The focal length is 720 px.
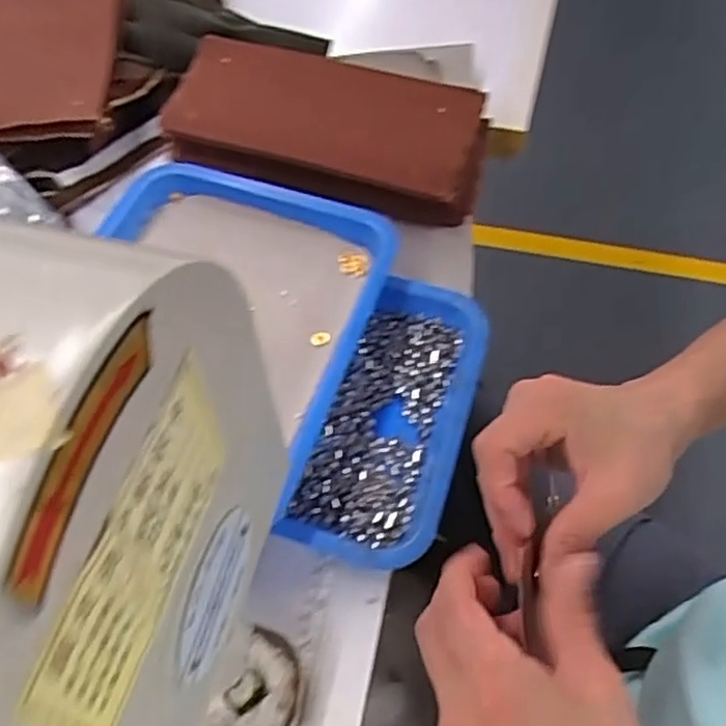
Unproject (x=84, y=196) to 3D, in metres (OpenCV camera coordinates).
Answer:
(-0.243, -0.145, 0.631)

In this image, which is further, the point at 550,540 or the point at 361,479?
the point at 361,479

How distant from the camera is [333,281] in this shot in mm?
559

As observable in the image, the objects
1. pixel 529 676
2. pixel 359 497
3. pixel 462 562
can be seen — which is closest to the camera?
pixel 529 676

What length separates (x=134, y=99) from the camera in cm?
63.7

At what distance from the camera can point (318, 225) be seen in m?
0.571

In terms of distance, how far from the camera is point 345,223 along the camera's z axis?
0.568 m

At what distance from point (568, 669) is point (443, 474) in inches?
6.93

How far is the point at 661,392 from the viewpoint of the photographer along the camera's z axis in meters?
0.386

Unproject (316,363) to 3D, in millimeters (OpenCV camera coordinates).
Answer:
(-34, 0, 524)

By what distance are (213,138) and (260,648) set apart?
40.2cm

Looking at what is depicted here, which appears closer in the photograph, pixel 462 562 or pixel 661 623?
pixel 462 562

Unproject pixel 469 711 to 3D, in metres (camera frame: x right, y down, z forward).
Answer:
(0.044, 0.143, 0.296)

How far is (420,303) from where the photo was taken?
558 mm

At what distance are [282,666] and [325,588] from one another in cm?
5.3

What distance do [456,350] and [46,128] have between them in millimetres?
375

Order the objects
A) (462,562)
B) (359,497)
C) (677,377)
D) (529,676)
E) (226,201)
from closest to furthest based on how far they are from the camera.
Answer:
(529,676), (462,562), (677,377), (359,497), (226,201)

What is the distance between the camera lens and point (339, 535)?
481 millimetres

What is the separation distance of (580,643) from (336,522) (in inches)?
7.97

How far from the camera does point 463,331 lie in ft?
1.820

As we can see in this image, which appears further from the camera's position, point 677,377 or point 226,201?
point 226,201

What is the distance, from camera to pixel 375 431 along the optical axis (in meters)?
0.525

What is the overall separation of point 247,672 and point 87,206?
410 millimetres
